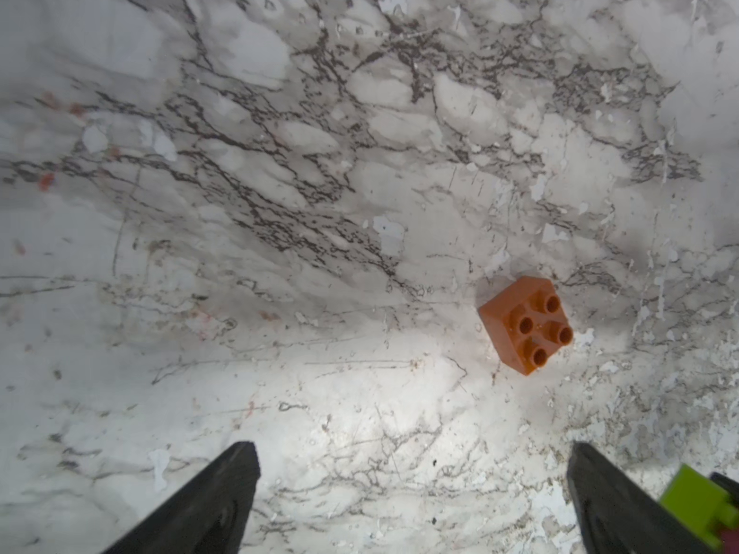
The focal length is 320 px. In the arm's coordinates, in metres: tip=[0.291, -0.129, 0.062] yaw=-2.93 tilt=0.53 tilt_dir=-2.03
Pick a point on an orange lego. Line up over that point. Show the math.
Orange lego: pixel (524, 318)
Where the gripper would land: (369, 388)
Error right in the picture ≈ 0.066 m
Error up in the picture ≈ 0.030 m
Picture right, in the arm's axes = (cos(yaw), sin(yaw)) = (cos(-2.93), sin(-2.93)) = (-0.978, -0.210)
Picture up, in the arm's axes = (-sin(yaw), cos(yaw)) = (0.210, -0.978)
Move = error right × picture right + error up × picture up = 0.066 × (-0.978, -0.210) + 0.030 × (0.210, -0.978) = (-0.058, -0.043) m
Target = tip + move = (0.291, -0.129) + (-0.058, -0.043) = (0.233, -0.172) m
Distance to move = √((-0.058)² + (-0.043)²) = 0.072 m
Lined up before moving (within 0.02 m)? 0.072 ≥ 0.02, so no
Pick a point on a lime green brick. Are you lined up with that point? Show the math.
Lime green brick: pixel (694, 499)
Where the gripper would land: (369, 388)
Error right in the picture ≈ 0.142 m
Error up in the picture ≈ -0.051 m
Picture right, in the arm's axes = (cos(yaw), sin(yaw)) = (cos(-2.93), sin(-2.93)) = (-0.978, -0.210)
Picture up, in the arm's axes = (-sin(yaw), cos(yaw)) = (0.210, -0.978)
Move = error right × picture right + error up × picture up = 0.142 × (-0.978, -0.210) + (-0.051) × (0.210, -0.978) = (-0.150, 0.020) m
Target = tip + move = (0.291, -0.129) + (-0.150, 0.020) = (0.141, -0.109) m
Distance to move = √((-0.150)² + 0.020²) = 0.151 m
Lined up (within 0.02 m)? 0.151 ≥ 0.02, so no
